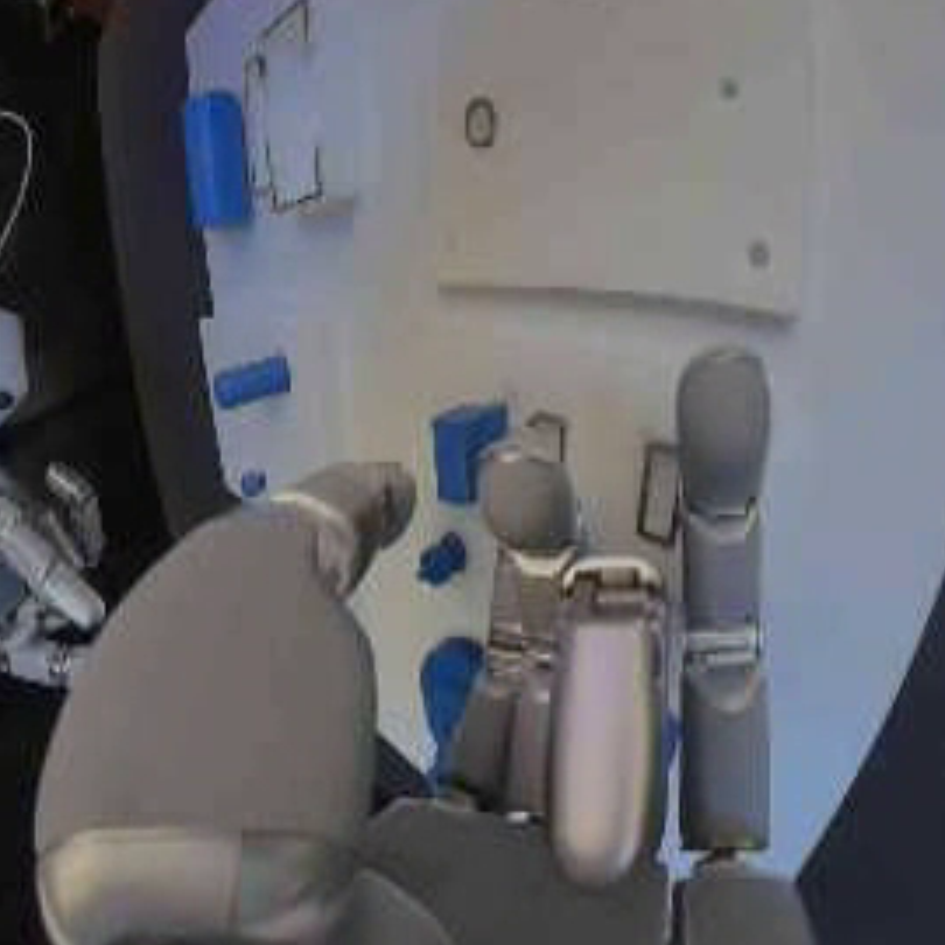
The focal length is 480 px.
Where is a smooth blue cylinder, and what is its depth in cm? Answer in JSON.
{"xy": [215, 131], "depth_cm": 20.2}
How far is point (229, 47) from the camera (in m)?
0.207
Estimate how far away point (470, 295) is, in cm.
15.4
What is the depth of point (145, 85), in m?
0.308
